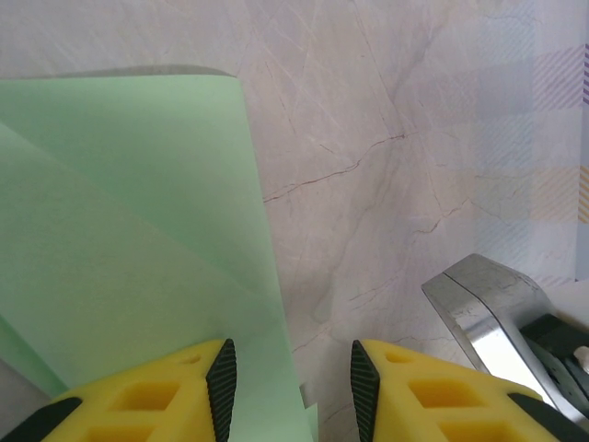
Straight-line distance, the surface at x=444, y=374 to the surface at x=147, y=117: 8.2 cm.
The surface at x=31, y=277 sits 6.7 cm from the camera.
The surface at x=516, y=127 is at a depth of 27.7 cm.
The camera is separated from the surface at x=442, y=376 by 7.0 cm.
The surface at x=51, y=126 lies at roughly 6.8 cm from the camera.
